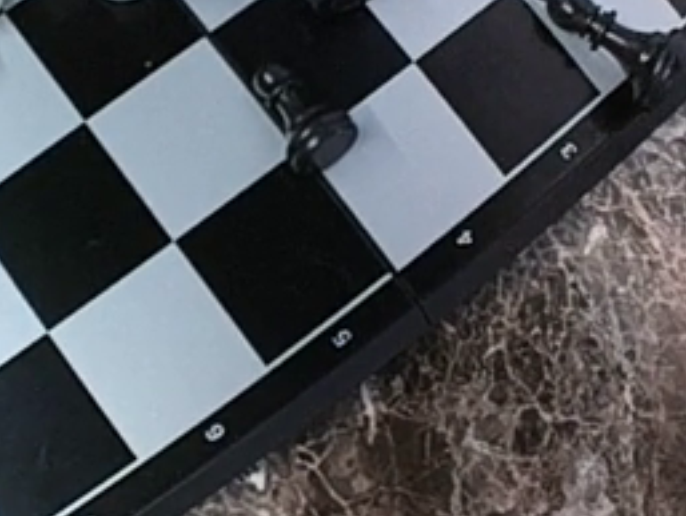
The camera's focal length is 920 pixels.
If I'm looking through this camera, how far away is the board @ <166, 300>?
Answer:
18.2 cm.
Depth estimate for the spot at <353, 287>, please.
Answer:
18.8 cm.
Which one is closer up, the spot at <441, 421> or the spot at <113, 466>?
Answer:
The spot at <113, 466>.
